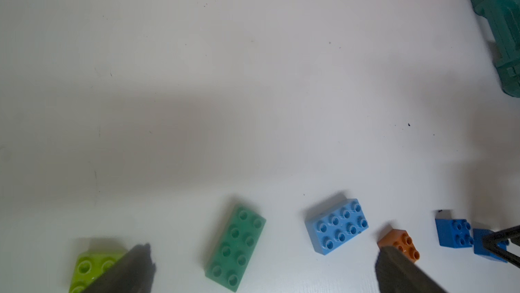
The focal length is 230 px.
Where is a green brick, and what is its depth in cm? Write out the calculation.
Position in the image: (228, 264)
Endpoints: (220, 240), (251, 255)
Size in pixels = sqrt((251 - 220)^2 + (255 - 240)^2) = 34 px
Real size: about 3.2 cm
Depth = focal length * real size / size in pixels = 230 * 3.2 / 34 = 21.6 cm
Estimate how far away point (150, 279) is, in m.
0.094
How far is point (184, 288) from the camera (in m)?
0.207
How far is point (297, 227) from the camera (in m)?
0.250
